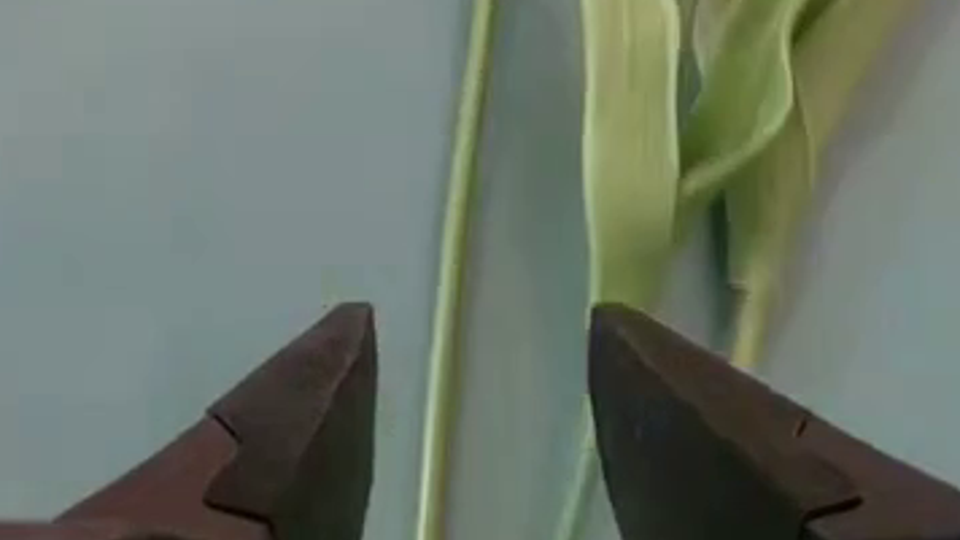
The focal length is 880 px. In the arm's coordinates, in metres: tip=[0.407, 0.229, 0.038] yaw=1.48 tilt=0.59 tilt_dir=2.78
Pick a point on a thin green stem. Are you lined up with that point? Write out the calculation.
Thin green stem: at (454, 214)
Where the gripper would land: (429, 360)
Error right in the picture: about 0.005 m
Error up in the picture: about 0.026 m
Picture right, in the arm's axes = (cos(yaw), sin(yaw)) = (cos(1.48), sin(1.48)) = (0.091, 0.996)
Picture up, in the arm's axes = (-sin(yaw), cos(yaw)) = (-0.996, 0.091)
Move = error right * picture right + error up * picture up = 0.005 * (0.091, 0.996) + 0.026 * (-0.996, 0.091) = (-0.025, 0.007) m
New position = tip + move = (0.407, 0.229) + (-0.025, 0.007) = (0.382, 0.236) m
Distance to move = sqrt((-0.025)^2 + 0.007^2) = 0.026 m
Lined up (within 0.02 m)? 0.026 >= 0.02, so no
